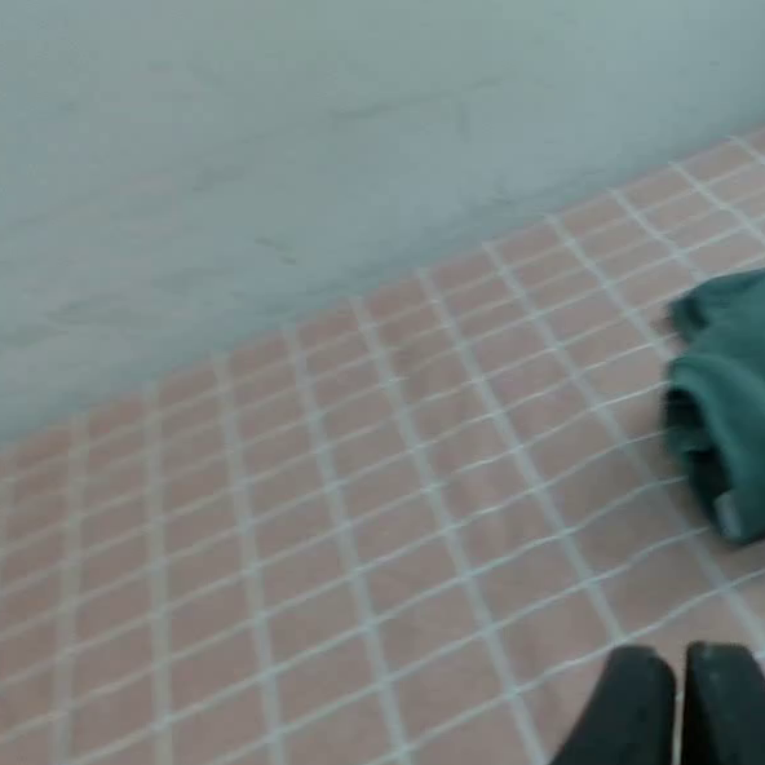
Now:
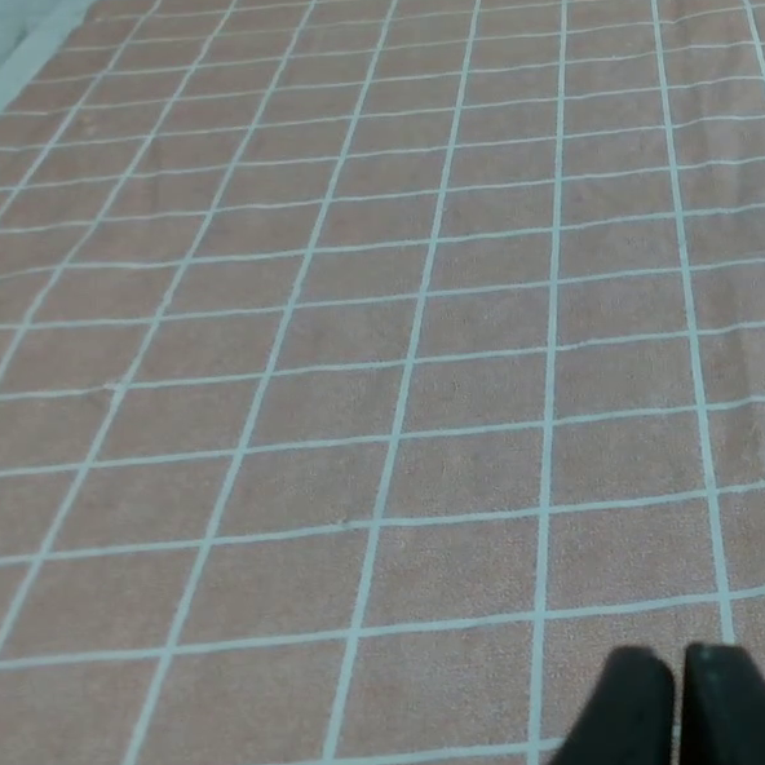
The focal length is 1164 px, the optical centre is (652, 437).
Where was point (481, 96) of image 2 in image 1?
[261, 505]
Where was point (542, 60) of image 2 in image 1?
[302, 451]
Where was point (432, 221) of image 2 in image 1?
[260, 652]
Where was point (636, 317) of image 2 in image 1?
[461, 694]
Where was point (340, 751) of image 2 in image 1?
out of view
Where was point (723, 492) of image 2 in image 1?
out of view
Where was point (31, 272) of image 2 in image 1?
out of view
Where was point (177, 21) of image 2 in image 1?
out of view
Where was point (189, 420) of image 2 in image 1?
out of view
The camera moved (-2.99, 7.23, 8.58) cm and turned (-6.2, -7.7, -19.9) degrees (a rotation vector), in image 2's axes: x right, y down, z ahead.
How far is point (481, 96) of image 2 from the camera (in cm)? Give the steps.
In image 1: (261, 505)
Lens distortion: small
With the camera's turn undone = (261, 505) rotated by (6.2, 7.7, 19.9) degrees = (446, 274)
Parallax in y = 274 - 96 = 178 px
Pixels from centre = 274 - 437 = -163 px
Depth = (focal length * move down - pixels from centre * move ahead) / parallax = (1164 * 7.23 - (-163) * 8.58) / 178 = (8415.72 - (-1398.54)) / 178 = 9814.26 / 178 = 55.1 cm
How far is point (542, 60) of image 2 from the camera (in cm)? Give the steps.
In image 1: (302, 451)
Lens distortion: small
With the camera's turn undone = (302, 451) rotated by (6.2, 7.7, 19.9) degrees = (499, 237)
Parallax in y = 237 - 60 = 177 px
Pixels from centre = 237 - 437 = -200 px
Depth = (focal length * move down - pixels from centre * move ahead) / parallax = (1164 * 7.23 - (-200) * 8.58) / 177 = (8415.72 - (-1716)) / 177 = 10131.72 / 177 = 57.2 cm
